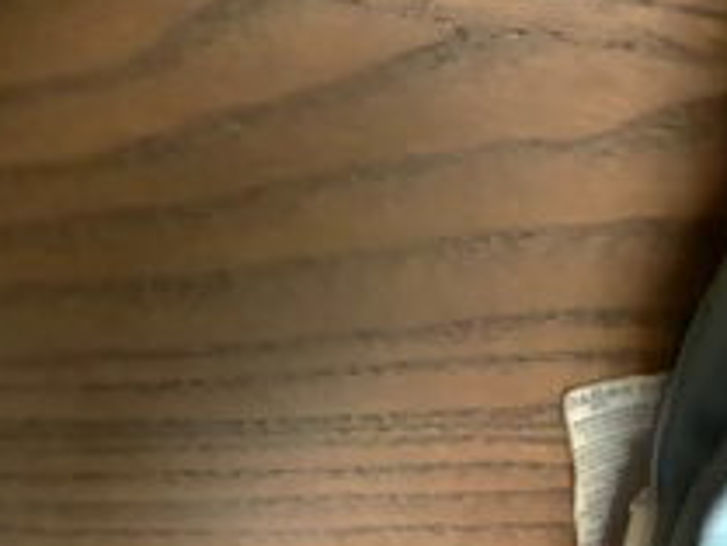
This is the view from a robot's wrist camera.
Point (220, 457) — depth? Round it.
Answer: ~0.19 metres
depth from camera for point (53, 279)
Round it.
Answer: ~0.18 metres
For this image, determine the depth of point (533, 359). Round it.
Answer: ~0.19 metres
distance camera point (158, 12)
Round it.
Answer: ~0.16 metres
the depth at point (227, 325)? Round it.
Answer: ~0.18 metres
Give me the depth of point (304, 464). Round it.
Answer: ~0.19 metres
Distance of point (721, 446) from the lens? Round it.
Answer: ~0.17 metres
